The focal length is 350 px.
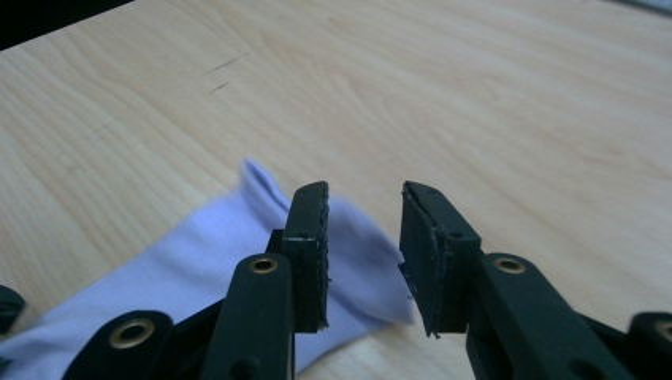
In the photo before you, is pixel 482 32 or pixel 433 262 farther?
pixel 482 32

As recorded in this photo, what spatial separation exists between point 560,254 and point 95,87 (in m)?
0.300

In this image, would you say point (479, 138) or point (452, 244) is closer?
point (452, 244)

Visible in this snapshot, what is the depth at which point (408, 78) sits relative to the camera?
238 mm

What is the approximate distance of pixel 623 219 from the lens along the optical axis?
0.550 ft

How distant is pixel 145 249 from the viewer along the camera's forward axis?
0.527 ft

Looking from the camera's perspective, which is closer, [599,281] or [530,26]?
[599,281]

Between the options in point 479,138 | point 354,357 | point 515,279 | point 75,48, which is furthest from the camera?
point 75,48

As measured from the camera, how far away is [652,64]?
24.4cm

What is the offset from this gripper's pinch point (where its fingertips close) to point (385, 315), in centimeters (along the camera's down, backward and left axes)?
(4.4, -2.6, -1.2)

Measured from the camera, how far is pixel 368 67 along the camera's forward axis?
0.247 m

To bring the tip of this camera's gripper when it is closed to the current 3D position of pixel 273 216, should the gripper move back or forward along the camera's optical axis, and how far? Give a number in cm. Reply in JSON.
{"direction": "forward", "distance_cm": 5.7}

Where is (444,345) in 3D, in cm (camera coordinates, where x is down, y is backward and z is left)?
(6.1, -13.5, -4.3)

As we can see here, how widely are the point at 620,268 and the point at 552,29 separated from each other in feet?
0.693

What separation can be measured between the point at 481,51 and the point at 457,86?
0.050m

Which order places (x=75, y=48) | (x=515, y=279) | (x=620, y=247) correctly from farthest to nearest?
(x=75, y=48)
(x=620, y=247)
(x=515, y=279)

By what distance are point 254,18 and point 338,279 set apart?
25.3 centimetres

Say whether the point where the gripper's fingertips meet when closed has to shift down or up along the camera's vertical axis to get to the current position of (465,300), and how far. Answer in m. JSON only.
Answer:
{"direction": "down", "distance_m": 0.018}

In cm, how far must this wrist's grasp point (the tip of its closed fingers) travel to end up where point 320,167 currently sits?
8.3

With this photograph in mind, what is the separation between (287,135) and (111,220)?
10.3 centimetres

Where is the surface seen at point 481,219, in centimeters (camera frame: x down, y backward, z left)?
(1.5, -16.9, -7.2)

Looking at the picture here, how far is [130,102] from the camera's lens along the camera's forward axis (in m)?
0.228

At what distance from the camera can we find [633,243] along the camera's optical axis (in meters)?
0.160

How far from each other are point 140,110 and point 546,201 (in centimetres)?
24.6

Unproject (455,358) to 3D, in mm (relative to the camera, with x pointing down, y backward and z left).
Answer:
(65, -132, -46)

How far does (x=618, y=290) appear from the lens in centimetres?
14.6

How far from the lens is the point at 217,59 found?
0.256 m
